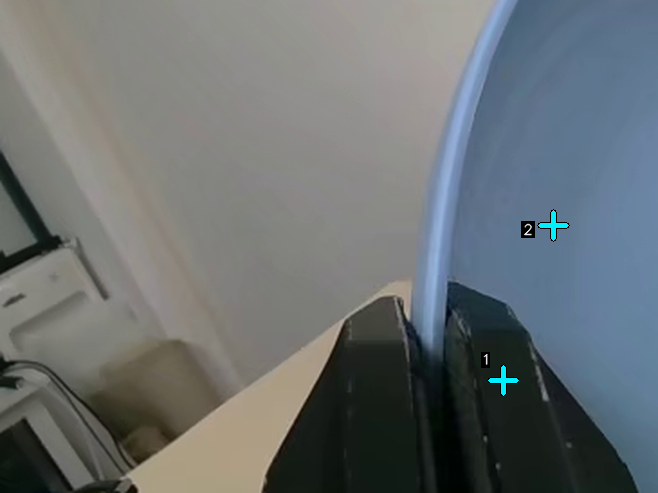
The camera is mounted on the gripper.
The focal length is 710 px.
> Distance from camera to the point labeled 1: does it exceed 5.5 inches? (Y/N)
N
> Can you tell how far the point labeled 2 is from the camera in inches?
4.7 inches
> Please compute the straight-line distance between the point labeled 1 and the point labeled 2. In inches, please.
2.2 inches
